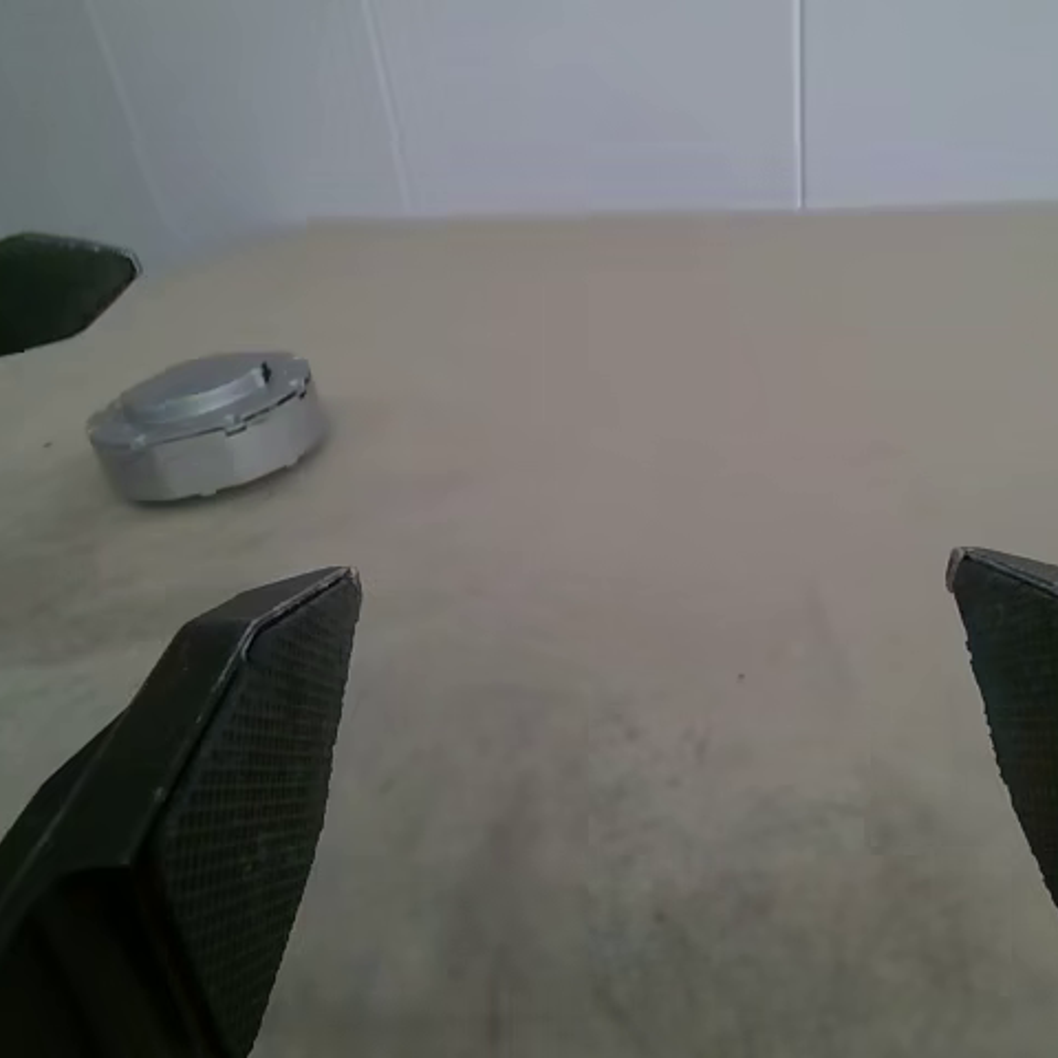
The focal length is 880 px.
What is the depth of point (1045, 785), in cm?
8.3
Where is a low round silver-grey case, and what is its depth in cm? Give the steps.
Location: (208, 428)
Opposite edges: (101, 461), (314, 390)
Apparent size = √((314 − 101)² + (461 − 390)²) = 225 px
Physical size ≈ 8.2 cm
Depth = focal length × physical size / apparent size = 880 × 8.2 / 225 = 32.1 cm
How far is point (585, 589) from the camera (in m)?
0.260
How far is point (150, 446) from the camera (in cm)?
31.2
